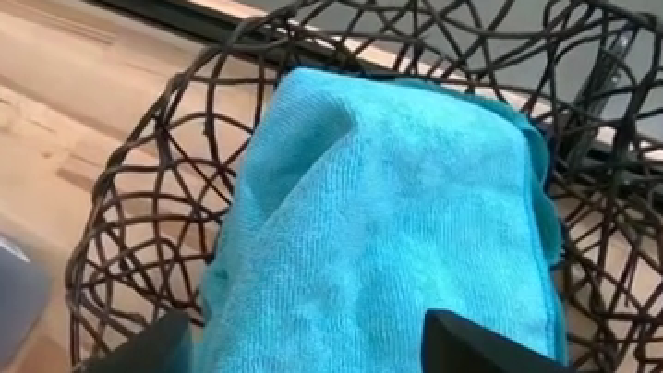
depth to the blue towel @ (397, 270): 25 centimetres
pixel (433, 338) depth: 10 centimetres
camera-to-pixel (521, 178) distance: 29 centimetres
estimated depth of pixel (641, 331): 32 centimetres
camera proximity pixel (194, 50) vs pixel (486, 355): Pixel (486, 355)
point-to-point distance the blue towel @ (397, 270)–pixel (641, 331): 15 centimetres
farther from camera (pixel (525, 65) vs pixel (216, 6)): Pixel (216, 6)
